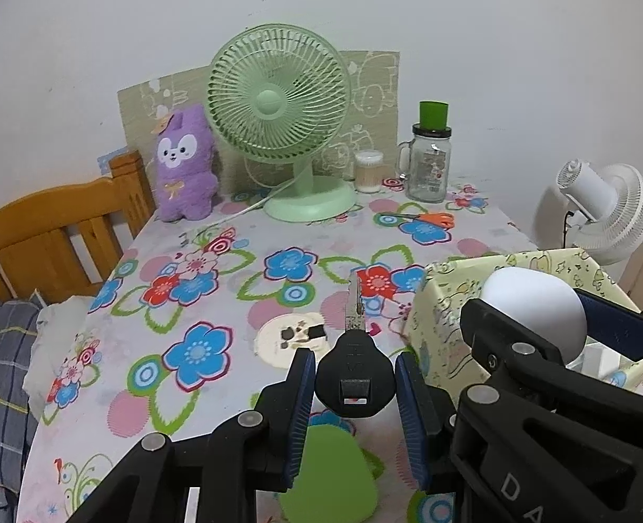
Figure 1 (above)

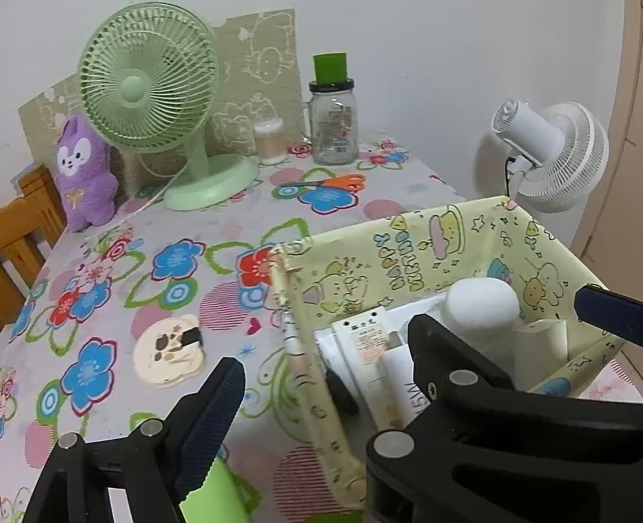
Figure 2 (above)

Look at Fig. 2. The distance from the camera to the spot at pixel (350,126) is 0.492 meters.
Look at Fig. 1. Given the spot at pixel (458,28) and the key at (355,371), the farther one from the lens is the spot at pixel (458,28).
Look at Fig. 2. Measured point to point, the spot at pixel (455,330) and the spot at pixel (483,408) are 0.158 meters apart.
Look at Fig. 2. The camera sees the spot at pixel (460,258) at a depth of 0.250 meters.
